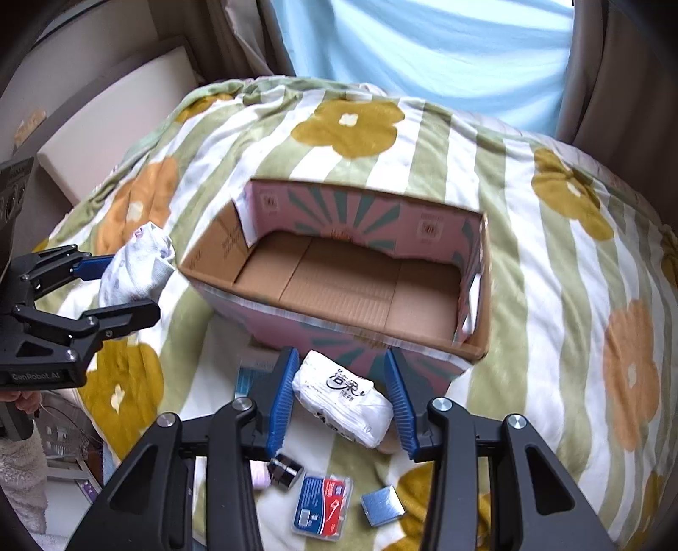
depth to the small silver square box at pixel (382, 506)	18 centimetres.
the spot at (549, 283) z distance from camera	28 centimetres.
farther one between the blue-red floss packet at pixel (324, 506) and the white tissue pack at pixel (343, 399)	The blue-red floss packet.
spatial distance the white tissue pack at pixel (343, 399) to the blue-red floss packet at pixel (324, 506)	19 centimetres.
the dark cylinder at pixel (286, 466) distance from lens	22 centimetres.
